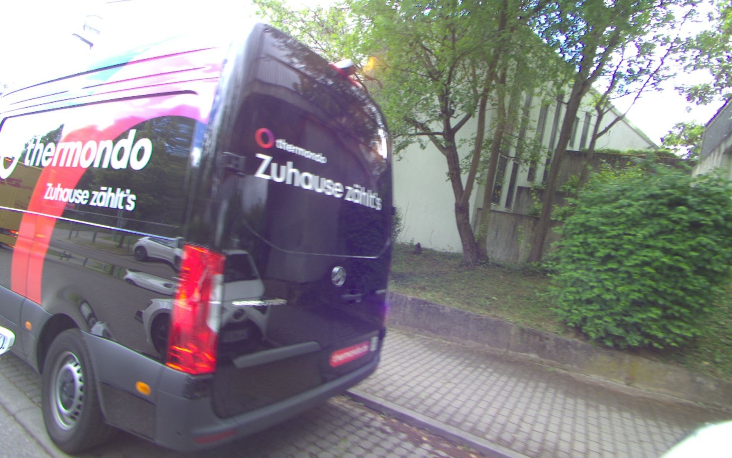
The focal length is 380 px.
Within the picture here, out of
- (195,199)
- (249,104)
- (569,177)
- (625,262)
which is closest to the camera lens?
(195,199)

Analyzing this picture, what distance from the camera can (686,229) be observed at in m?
4.57

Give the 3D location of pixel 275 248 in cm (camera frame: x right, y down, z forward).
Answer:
(-48, 4, 195)

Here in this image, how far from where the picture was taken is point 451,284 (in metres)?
7.24

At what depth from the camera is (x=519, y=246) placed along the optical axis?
9.92m

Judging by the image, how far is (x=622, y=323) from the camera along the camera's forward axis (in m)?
4.97

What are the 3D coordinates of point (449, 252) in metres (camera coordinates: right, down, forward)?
(2.29, 0.36, 10.56)

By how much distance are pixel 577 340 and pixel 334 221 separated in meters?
4.60

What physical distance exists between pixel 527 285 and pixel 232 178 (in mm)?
6704

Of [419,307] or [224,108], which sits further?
[419,307]

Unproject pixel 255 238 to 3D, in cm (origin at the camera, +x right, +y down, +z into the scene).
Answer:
(-55, 0, 183)

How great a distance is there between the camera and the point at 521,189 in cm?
1138

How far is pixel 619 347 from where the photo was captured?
16.9 ft

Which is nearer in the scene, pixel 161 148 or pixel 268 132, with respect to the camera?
pixel 268 132

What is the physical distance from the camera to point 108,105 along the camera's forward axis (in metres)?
2.43

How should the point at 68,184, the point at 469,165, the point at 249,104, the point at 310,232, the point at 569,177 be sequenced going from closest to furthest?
the point at 249,104 < the point at 310,232 < the point at 68,184 < the point at 469,165 < the point at 569,177

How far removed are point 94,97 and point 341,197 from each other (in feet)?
5.94

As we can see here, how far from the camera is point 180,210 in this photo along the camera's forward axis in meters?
1.84

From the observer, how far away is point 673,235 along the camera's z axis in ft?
15.3

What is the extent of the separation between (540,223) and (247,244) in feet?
25.9

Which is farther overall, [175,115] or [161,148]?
[161,148]

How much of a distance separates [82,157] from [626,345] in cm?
615

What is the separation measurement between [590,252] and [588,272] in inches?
10.5
